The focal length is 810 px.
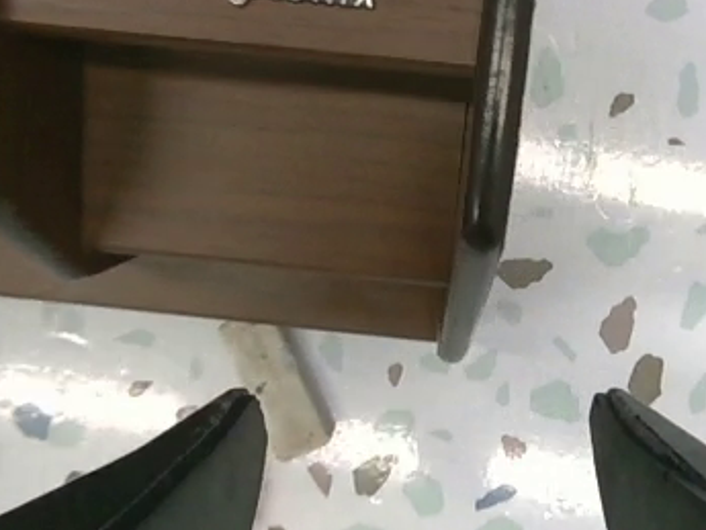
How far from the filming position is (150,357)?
302 millimetres

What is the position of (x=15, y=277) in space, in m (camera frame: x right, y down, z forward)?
(-0.103, 0.004, 0.258)

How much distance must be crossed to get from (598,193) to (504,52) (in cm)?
14.4

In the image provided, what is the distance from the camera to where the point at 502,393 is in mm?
290

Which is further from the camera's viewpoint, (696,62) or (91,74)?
(696,62)

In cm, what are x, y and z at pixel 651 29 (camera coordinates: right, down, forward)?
(10.3, -8.1, 27.2)

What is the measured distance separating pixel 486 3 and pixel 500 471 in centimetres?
19.3

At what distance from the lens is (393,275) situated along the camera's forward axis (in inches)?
8.00

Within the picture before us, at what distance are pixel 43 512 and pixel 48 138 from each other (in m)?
0.12

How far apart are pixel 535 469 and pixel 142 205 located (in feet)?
0.56

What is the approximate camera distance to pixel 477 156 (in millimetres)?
151

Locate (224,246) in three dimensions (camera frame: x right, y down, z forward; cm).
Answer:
(-3.2, -0.4, 20.7)

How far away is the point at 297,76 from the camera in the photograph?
0.649ft

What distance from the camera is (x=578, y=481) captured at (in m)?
0.29

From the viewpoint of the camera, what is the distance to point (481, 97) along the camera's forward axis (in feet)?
0.49

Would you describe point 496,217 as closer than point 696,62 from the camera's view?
Yes

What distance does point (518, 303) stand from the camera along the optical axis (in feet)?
0.94

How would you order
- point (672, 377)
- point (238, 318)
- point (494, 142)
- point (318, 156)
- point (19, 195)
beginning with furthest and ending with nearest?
point (672, 377)
point (238, 318)
point (318, 156)
point (19, 195)
point (494, 142)

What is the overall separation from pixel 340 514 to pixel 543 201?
0.453 ft

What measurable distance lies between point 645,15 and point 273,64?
5.73 inches

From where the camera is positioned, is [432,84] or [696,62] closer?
[432,84]

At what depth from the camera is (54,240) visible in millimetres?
195

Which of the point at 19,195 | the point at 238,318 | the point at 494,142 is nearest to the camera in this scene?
the point at 494,142
